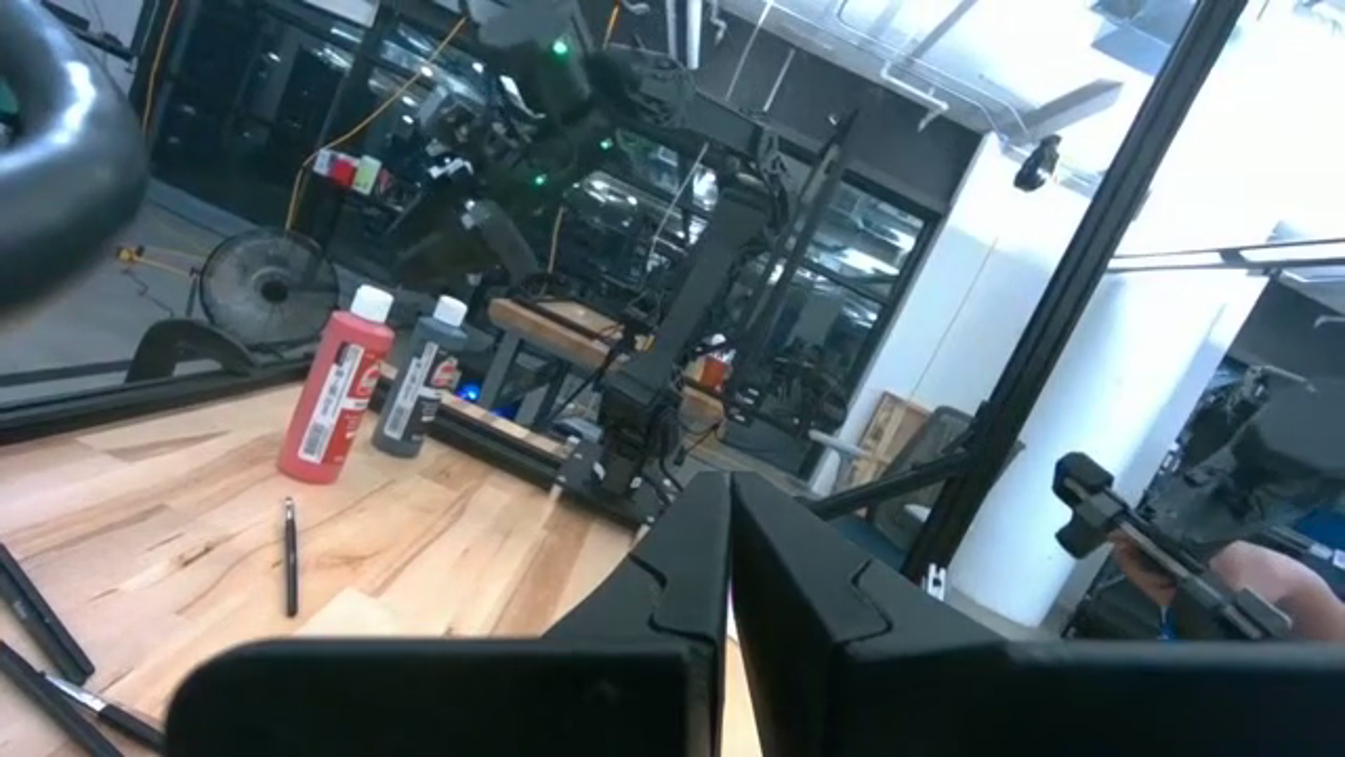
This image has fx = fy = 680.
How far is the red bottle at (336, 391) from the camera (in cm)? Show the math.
Real size ≈ 16.8 cm
Edges: (301, 480), (377, 289)
Apparent size = √((377 - 301)² + (480 - 289)²) = 206 px
Depth = focal length · real size / apparent size = 680 · 16.8 / 206 = 55.5 cm
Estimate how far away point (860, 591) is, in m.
0.067
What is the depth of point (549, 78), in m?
0.486
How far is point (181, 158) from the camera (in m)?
4.107
